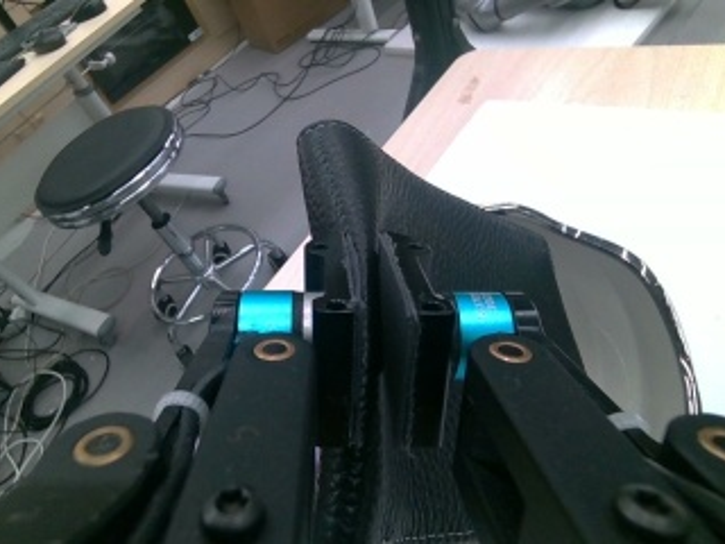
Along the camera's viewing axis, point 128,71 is 7.2 ft out.
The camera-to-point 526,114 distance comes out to 1.3 ft.
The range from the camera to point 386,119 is 5.6 ft.
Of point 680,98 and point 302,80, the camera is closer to point 680,98.
